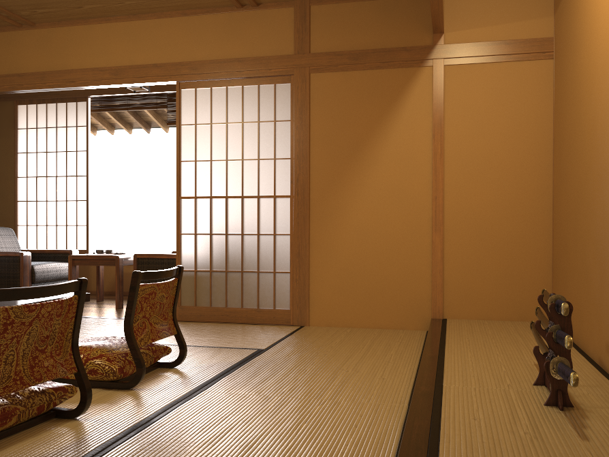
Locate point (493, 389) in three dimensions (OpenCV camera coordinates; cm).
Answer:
(76, 65, 242)

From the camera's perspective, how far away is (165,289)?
300cm

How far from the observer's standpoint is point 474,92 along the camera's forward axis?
435cm

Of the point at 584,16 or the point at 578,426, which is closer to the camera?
the point at 578,426

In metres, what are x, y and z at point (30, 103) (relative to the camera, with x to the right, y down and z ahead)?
(-3.23, -1.48, 7.19)

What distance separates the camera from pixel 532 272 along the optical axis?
4.25 meters

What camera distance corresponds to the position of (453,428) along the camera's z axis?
76.0 inches

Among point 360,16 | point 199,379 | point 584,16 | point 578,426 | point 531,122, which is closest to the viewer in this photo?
point 578,426

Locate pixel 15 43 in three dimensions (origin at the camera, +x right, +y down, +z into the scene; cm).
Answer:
(-250, -159, 527)

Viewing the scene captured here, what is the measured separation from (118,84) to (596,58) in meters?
3.62

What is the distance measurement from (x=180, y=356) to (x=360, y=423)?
125cm

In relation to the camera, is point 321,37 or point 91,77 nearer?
point 321,37

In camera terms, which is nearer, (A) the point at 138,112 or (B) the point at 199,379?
(B) the point at 199,379

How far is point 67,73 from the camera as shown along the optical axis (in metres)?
5.12

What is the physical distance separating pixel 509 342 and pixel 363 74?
224cm

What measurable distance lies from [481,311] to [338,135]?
5.48ft

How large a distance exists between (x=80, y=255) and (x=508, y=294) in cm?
386

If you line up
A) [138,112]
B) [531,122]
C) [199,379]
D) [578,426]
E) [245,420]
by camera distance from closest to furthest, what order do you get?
[578,426] < [245,420] < [199,379] < [531,122] < [138,112]

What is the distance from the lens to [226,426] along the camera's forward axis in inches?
87.9

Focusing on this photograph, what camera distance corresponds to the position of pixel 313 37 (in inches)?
182

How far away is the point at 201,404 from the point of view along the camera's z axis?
2519 millimetres

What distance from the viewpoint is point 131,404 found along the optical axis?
252cm

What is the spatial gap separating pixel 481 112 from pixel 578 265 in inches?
57.2
